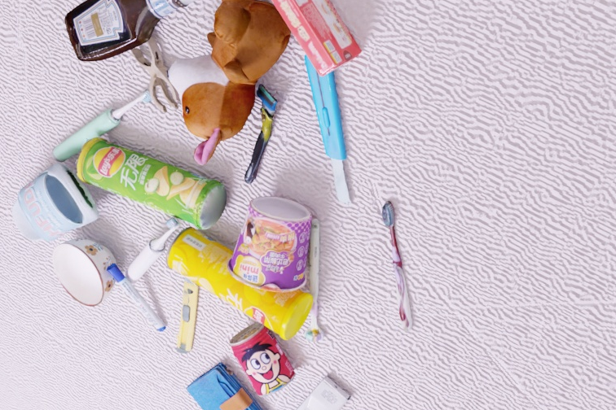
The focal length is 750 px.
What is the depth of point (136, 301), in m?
1.18
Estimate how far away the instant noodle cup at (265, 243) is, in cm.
99.1
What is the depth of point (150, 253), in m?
1.10
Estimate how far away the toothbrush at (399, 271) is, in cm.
96.8
